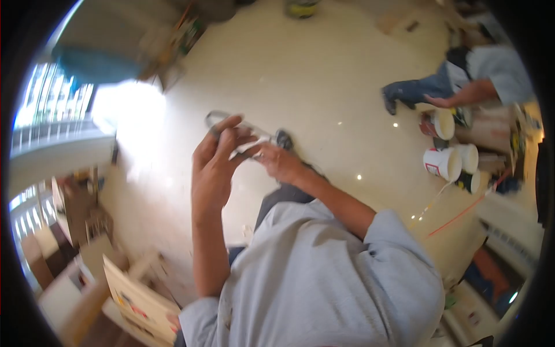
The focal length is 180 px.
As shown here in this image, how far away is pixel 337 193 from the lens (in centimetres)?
41.8

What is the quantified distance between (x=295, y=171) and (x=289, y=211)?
173mm

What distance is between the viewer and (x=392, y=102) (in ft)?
3.93

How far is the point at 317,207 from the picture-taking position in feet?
1.79

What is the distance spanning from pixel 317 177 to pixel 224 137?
25.5cm

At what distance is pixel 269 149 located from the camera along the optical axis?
0.44m

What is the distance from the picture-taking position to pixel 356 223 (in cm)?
41.3

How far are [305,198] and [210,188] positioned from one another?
423 mm

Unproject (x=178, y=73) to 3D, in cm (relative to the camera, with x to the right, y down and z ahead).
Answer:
(-83.8, -90.1, 107.1)

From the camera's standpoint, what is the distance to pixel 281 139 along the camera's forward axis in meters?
1.27

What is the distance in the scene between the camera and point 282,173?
1.420 feet

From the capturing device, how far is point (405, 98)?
103.7 cm

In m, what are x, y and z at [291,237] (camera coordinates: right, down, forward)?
(0.025, 0.122, 0.378)

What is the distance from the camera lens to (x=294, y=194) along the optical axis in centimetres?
64.0

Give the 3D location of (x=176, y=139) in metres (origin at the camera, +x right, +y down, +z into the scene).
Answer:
(-0.882, -0.368, 1.292)

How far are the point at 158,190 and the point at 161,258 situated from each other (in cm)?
87.9

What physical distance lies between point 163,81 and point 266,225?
4.809 feet
